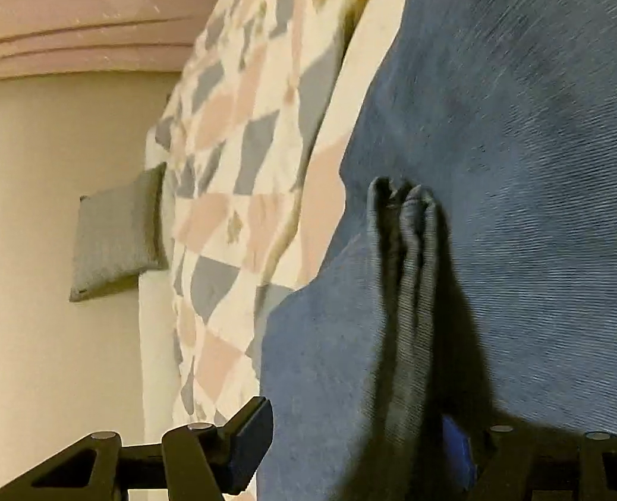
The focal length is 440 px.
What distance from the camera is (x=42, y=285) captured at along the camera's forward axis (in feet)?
4.815

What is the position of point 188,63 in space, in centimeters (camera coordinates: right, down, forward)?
(-39.0, -60.8, 130.9)

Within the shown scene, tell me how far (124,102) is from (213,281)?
1564mm

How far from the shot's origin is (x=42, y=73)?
5.899 ft

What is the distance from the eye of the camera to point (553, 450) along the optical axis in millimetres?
74

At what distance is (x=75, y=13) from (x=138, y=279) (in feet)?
4.167

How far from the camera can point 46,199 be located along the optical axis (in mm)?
1622

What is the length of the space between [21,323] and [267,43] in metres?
1.382

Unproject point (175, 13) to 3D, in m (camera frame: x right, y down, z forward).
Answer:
(-0.621, -1.095, 1.764)

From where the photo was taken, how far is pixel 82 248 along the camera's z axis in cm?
147.6

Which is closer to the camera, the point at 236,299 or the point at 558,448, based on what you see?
the point at 558,448

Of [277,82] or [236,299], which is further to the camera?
[236,299]

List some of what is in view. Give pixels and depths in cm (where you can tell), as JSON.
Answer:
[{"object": "jeans", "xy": [407, 284]}, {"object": "grey cushion", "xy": [115, 232], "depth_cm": 143.2}, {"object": "broad denim", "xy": [614, 172]}]

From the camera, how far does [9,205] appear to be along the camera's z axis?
5.121 ft

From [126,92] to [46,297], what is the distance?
42.41 inches

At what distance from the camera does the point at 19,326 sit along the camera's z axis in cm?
137.7

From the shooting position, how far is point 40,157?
169.4 cm
